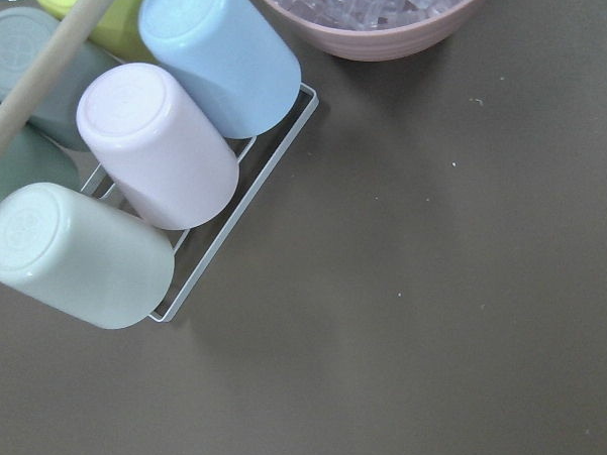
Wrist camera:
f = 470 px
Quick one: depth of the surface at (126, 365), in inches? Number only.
15.2
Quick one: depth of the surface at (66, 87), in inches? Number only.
11.3
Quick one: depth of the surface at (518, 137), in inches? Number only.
14.2
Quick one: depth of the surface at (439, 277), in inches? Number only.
13.9
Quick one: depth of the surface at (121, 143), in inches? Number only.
9.5
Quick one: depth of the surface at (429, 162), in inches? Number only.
14.6
